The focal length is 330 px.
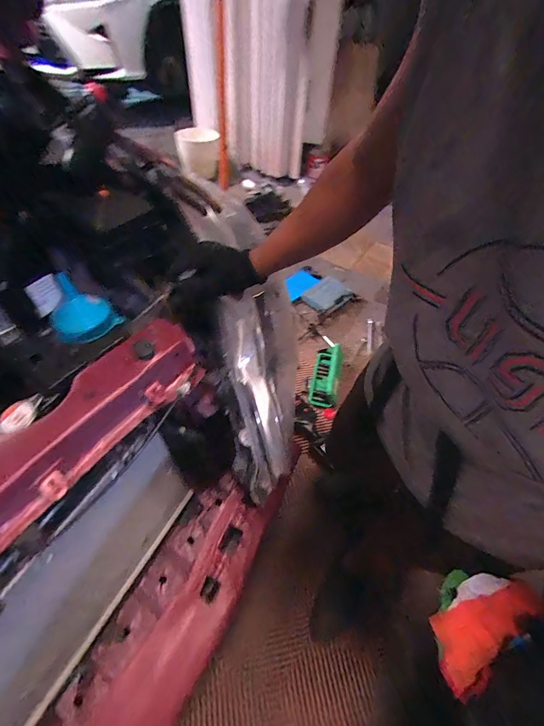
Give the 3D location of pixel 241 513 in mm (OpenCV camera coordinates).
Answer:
(-54, 269, 592)

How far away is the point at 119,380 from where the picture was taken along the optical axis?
448 mm

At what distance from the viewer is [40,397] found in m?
0.43

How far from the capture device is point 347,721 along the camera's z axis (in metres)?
0.85

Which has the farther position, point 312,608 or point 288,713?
point 312,608

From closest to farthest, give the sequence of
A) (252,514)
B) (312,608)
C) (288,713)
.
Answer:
1. (252,514)
2. (288,713)
3. (312,608)

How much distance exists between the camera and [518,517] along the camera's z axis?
0.39m

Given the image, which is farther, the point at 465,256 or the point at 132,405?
the point at 132,405

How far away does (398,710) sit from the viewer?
865 mm

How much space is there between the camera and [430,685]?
89.0 centimetres

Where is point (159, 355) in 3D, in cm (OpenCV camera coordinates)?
(-16.1, -1.1, 47.4)

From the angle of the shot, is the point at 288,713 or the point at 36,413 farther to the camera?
the point at 288,713

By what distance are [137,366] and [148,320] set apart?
0.33 meters

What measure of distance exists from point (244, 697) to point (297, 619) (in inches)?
8.72

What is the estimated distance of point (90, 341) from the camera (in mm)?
692

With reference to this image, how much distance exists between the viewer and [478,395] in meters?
0.29

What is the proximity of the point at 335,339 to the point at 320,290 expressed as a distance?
360 mm

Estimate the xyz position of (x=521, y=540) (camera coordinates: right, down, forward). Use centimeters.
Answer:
(29.9, 21.2, 39.8)

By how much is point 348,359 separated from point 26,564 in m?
1.44

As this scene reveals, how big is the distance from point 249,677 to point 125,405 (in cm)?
91.4

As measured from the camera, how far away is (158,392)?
471mm

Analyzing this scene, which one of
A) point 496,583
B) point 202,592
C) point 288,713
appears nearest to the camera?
point 496,583

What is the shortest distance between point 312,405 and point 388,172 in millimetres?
1096
